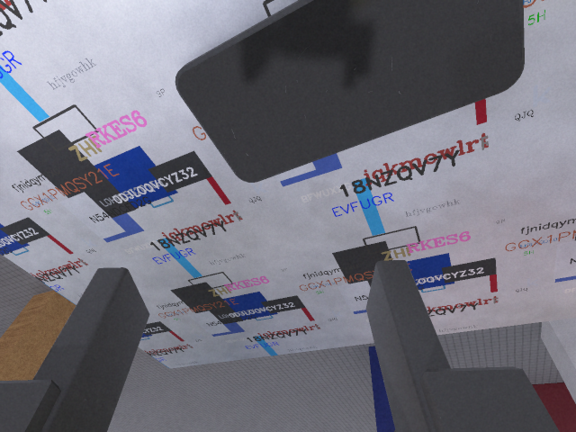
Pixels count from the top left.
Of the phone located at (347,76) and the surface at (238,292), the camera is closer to the phone located at (347,76).
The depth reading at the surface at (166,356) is 388 millimeters.
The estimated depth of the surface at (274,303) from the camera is 292 millimeters.
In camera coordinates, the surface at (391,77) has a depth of 146 millimeters.
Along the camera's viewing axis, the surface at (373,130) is 164 millimeters out.
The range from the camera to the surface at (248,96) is 158 millimeters.
